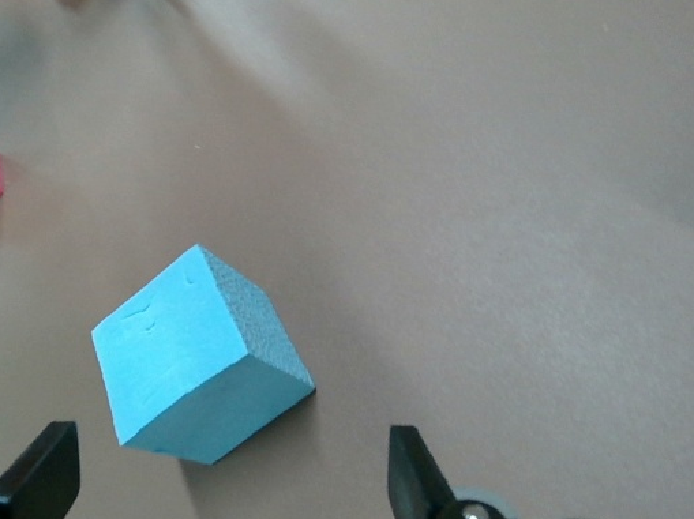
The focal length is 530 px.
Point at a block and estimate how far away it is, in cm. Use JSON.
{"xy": [202, 365], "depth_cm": 19.6}
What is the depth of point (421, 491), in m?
0.115
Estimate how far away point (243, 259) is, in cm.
28.9
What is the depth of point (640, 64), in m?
0.230
